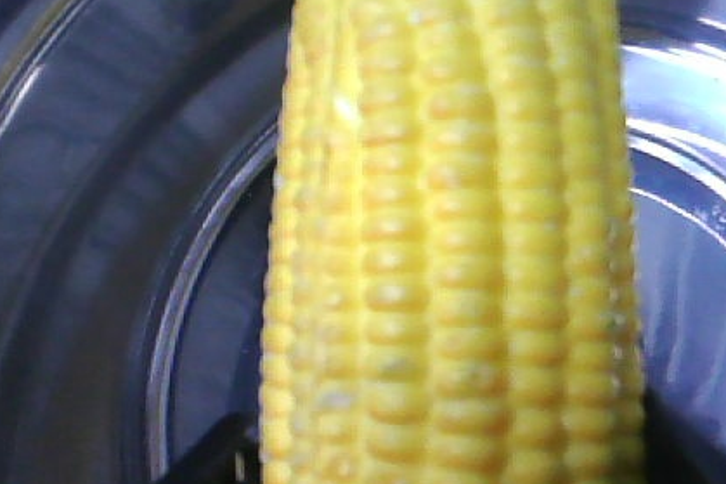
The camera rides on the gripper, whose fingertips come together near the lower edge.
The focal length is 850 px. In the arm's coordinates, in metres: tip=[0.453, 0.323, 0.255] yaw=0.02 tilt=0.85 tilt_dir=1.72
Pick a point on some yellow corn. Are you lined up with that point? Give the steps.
Yellow corn: at (453, 240)
Going straight down, the gripper lands at: (449, 472)
Offset right in the picture ≈ 0.006 m
Offset up in the picture ≈ 0.015 m
Picture right, in the arm's axes = (cos(yaw), sin(yaw)) = (cos(0.02), sin(0.02)) = (1.000, 0.020)
Picture up, in the arm's axes = (-sin(yaw), cos(yaw)) = (-0.020, 1.000)
Move = offset right × picture right + offset up × picture up = 0.006 × (1.000, 0.020) + 0.015 × (-0.020, 1.000) = (0.006, 0.015) m
Target = tip + move = (0.453, 0.323) + (0.006, 0.015) = (0.459, 0.338) m
Length of the move = √(0.006² + 0.015²) = 0.016 m
Lined up (within 0.02 m)? 0.016 < 0.02, so yes
